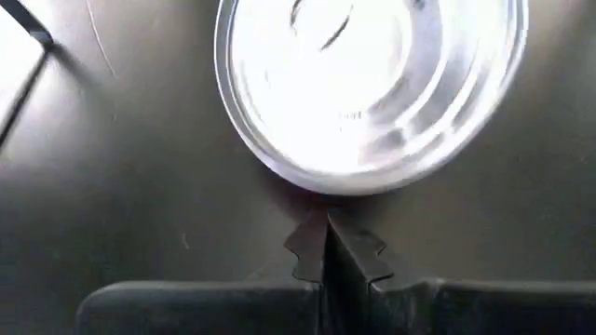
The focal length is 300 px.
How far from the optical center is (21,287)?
0.10m

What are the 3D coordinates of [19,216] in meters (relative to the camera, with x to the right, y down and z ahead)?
(-0.107, 0.018, 0.114)

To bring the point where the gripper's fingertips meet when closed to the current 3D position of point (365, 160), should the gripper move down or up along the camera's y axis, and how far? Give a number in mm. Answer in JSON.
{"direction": "up", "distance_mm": 22}

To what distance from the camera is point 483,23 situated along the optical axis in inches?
4.20

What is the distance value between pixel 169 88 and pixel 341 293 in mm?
116

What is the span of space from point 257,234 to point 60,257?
0.07 metres

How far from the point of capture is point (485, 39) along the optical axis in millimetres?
106

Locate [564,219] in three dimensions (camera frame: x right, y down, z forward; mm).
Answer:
(100, 18, 112)

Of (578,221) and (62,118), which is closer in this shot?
(578,221)

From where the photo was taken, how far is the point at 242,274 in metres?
0.10

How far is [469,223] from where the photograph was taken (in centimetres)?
11.2

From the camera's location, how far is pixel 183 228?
0.11 metres

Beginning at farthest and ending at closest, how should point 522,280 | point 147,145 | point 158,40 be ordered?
point 158,40 → point 147,145 → point 522,280

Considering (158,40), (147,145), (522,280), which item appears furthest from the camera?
(158,40)

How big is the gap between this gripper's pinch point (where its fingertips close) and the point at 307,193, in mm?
14

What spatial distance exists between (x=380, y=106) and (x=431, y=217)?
4.6 cm

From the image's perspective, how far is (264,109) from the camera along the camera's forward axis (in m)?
0.11

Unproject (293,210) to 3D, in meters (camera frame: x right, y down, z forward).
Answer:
(-0.002, 0.015, 0.114)

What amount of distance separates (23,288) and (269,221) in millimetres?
88

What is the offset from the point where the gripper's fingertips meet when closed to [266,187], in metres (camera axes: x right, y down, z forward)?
(-0.023, -0.012, 0.008)

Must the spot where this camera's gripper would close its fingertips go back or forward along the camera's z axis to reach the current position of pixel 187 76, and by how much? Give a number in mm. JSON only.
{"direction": "forward", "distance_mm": 31}

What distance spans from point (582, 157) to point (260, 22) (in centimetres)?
14.2

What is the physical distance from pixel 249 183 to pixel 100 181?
60 mm

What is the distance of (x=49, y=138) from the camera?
128mm

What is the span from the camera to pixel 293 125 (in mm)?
112

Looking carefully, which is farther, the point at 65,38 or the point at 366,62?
the point at 65,38

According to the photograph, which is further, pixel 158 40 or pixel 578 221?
pixel 158 40
